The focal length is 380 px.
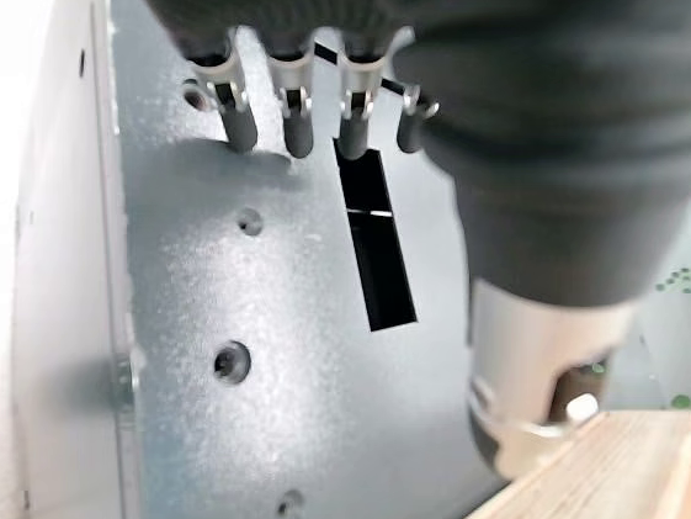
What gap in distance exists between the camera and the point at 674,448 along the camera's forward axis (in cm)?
25.6

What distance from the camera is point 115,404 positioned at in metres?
0.12

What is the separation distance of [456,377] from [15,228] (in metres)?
0.51

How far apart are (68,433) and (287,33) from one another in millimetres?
203

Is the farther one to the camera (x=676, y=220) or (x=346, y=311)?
(x=346, y=311)

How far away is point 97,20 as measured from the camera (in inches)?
5.89

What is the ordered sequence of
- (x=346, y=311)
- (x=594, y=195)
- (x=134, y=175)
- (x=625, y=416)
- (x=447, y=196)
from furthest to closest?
1. (x=625, y=416)
2. (x=447, y=196)
3. (x=346, y=311)
4. (x=134, y=175)
5. (x=594, y=195)

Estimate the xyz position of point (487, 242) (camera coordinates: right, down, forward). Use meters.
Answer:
(0.023, -0.003, 0.062)

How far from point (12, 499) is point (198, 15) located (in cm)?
51.5

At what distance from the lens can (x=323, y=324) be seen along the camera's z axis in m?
0.16

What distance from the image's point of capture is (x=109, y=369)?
0.13m

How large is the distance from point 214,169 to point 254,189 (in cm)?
1.7

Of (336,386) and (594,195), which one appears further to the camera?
(336,386)

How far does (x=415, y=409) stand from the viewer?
18.1 cm

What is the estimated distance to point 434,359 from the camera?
7.79 inches

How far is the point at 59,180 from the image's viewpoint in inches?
8.38

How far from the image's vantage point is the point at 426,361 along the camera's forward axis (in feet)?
0.64

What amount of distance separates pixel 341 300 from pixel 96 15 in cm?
14.7

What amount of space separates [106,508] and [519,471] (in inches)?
5.23

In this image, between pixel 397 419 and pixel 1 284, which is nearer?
pixel 397 419

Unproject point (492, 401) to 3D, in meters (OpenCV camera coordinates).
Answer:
(0.028, 0.027, 0.072)

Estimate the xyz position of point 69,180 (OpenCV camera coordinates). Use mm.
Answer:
(-135, -38, 190)

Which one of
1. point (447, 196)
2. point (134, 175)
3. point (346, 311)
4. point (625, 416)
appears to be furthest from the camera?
point (625, 416)
